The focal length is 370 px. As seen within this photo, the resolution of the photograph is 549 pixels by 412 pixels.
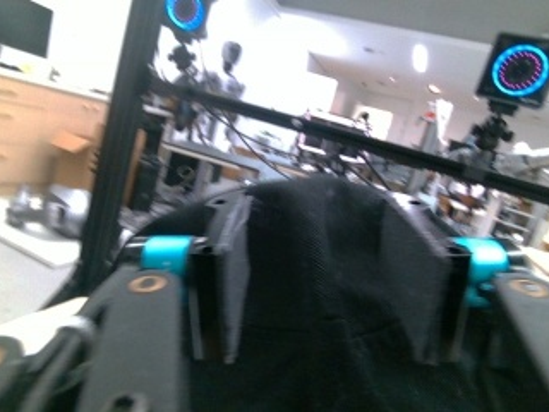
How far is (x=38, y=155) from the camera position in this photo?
2.75 meters

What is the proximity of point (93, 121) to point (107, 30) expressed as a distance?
964 millimetres

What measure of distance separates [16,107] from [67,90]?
1.375ft

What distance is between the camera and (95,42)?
3348 millimetres

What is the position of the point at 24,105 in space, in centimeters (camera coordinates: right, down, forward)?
(-171.3, -68.9, 255.3)

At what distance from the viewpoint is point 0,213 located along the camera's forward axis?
2279mm

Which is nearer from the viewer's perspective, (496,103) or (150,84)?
(496,103)

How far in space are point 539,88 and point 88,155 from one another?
269.2 cm

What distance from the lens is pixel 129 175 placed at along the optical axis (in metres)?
1.23

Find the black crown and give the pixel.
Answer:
(326,258)

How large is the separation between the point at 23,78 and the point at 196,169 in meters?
1.59

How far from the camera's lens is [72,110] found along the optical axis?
290.4 cm

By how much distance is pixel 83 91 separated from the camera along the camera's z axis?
294.8 cm

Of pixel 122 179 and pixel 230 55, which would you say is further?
pixel 230 55

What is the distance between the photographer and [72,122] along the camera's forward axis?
2.93 metres

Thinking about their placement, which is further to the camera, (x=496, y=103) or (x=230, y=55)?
(x=230, y=55)

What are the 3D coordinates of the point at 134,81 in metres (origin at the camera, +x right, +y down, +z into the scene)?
(-0.429, -0.382, 1.144)

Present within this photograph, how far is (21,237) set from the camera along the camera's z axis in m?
2.02
